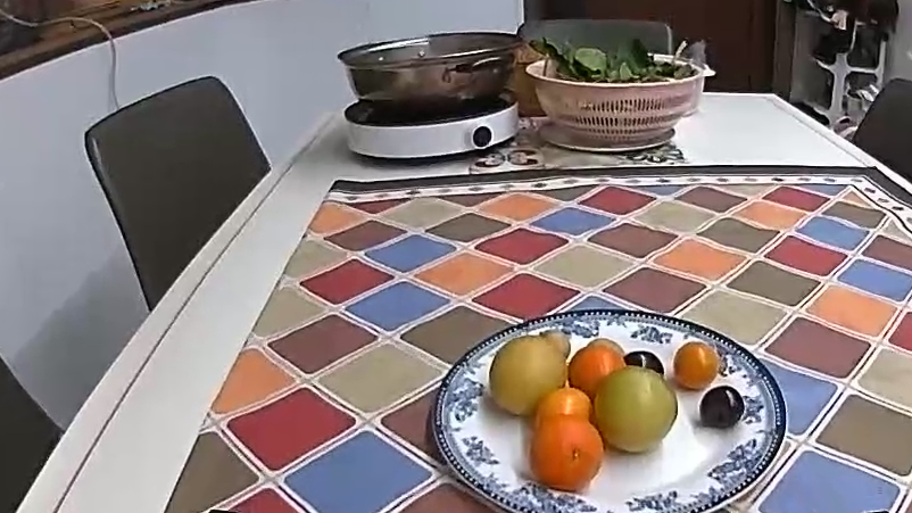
Is the orange near (565, 447) thinner than 0.08 metres across?
Answer:
Yes.
How must the blue-and-white plate near (698, 468) translate in the camera frame (left/right, up/down, forward/back) to arrive where the orange near (565, 447) is? [m]
Answer:
0.077 metres to the left / 0.018 metres up / 0.024 metres back.
